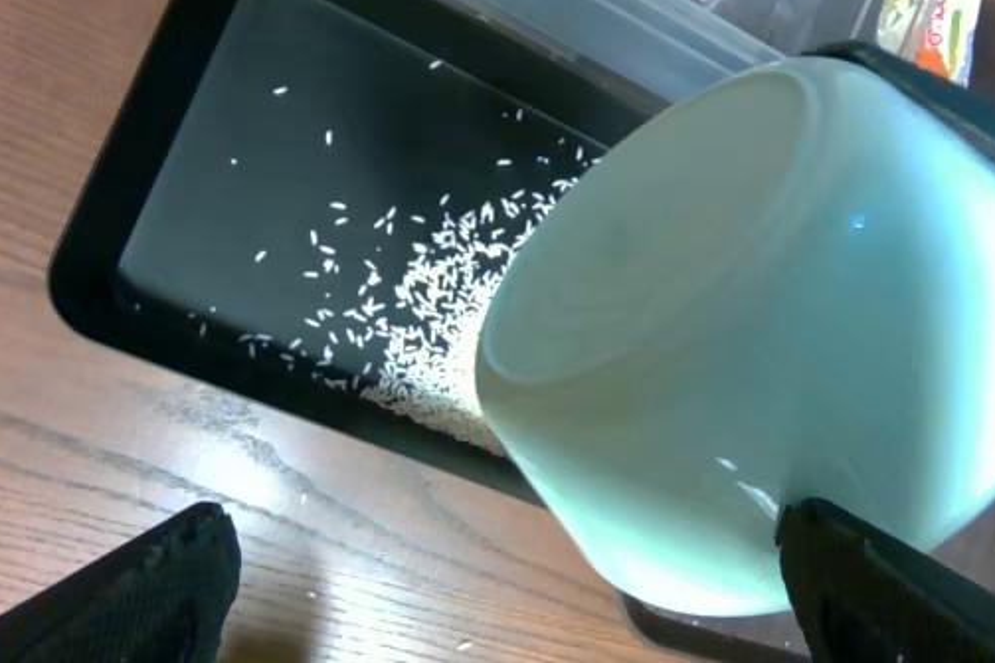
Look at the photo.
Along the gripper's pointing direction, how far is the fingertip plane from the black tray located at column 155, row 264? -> 201 millimetres
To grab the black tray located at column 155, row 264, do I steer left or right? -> Left
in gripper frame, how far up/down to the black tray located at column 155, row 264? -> 39 millimetres down
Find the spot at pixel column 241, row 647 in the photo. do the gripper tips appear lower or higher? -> Higher
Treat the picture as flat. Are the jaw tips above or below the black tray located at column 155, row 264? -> Below
